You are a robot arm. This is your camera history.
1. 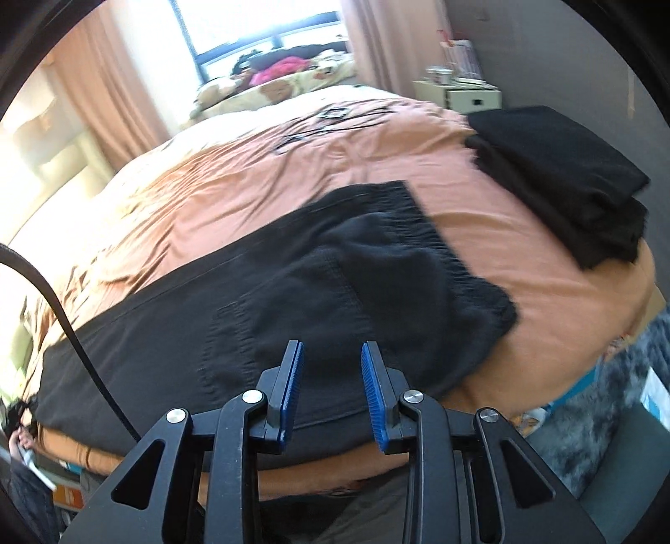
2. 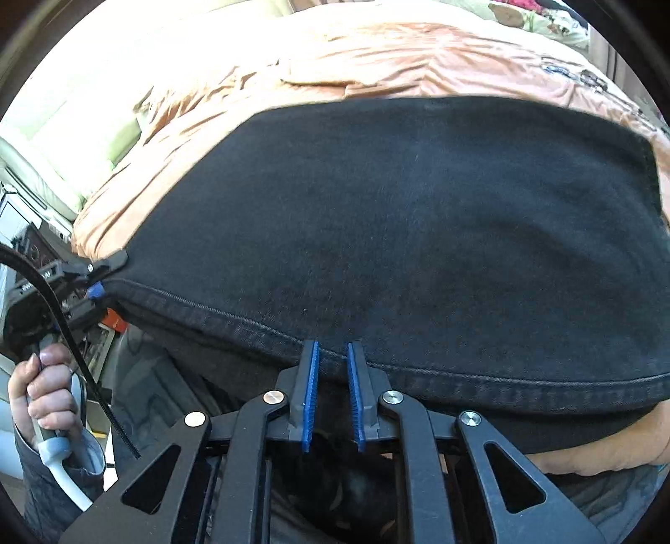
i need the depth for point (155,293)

158 millimeters

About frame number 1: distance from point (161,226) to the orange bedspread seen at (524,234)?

715 millimeters

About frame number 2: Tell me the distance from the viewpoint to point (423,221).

152 millimeters

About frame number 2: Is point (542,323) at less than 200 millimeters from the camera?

yes

